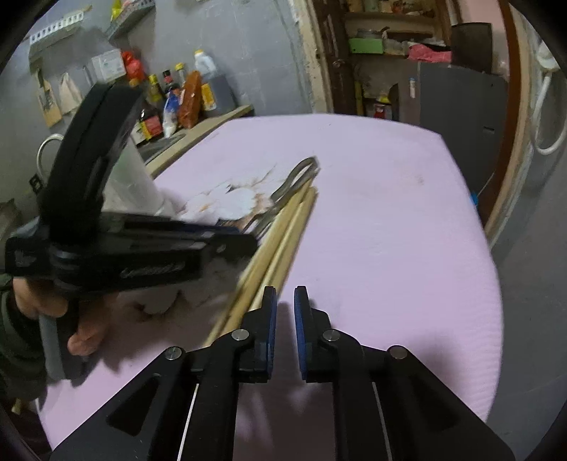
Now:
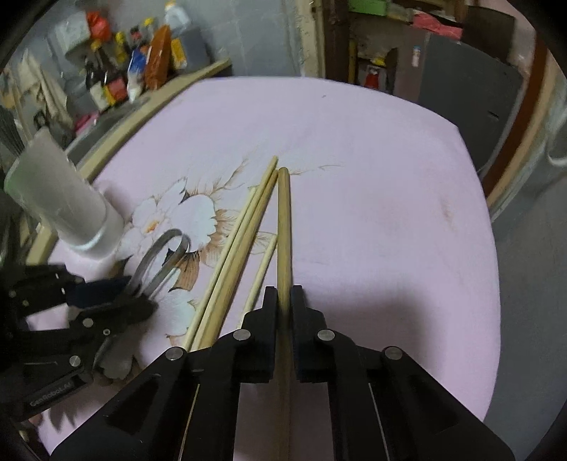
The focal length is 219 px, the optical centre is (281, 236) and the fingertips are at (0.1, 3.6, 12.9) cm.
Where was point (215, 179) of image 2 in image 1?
[253, 177]
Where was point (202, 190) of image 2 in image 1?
[244, 184]
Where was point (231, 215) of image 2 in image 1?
[267, 196]
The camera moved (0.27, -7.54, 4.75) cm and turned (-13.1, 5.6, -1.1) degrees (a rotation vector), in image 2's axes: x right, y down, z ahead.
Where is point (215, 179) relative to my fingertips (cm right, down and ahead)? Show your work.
Match in image 1: (253, 177)
Lens distortion: small
With the camera's turn undone = (253, 177) rotated by (13.1, -5.6, 1.1) degrees = (229, 116)
Disparity in y = 116 - 179 = -63 px
Pixels from centre = 116 - 236 = -120 px
Depth = (focal length × move down - pixels from centre × move ahead) / disparity = (219 × (-7.54) - (-120) × 4.75) / (-63) = (-1651.26 - (-570)) / (-63) = -1081.26 / (-63) = 17.2 cm
Right of the camera ≈ -5.5 cm
Down from the camera ≈ -4.8 cm
Offset = (right, down, depth) - fingertips = (-5.5, -4.8, 17.2) - (0.1, 3.6, 12.9) = (-5.6, -8.4, 4.3) cm
Between the fingers? no
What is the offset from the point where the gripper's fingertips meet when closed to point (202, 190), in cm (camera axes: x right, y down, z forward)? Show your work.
Match in image 1: (244, 184)
Lens distortion: small
With the camera's turn undone = (244, 184) rotated by (13.1, -5.6, 1.1) degrees = (219, 124)
Disparity in y = 124 - 190 = -66 px
Pixels from centre = 124 - 236 = -112 px
Depth = (focal length × move down - pixels from centre × move ahead) / disparity = (219 × (-7.54) - (-112) × 4.75) / (-66) = (-1651.26 - (-532)) / (-66) = -1119.26 / (-66) = 17.0 cm
Right of the camera ≈ -6.5 cm
Down from the camera ≈ -3.8 cm
Offset = (right, down, depth) - fingertips = (-6.5, -3.8, 17.0) - (0.1, 3.6, 12.9) = (-6.6, -7.4, 4.1) cm
Between the fingers? no
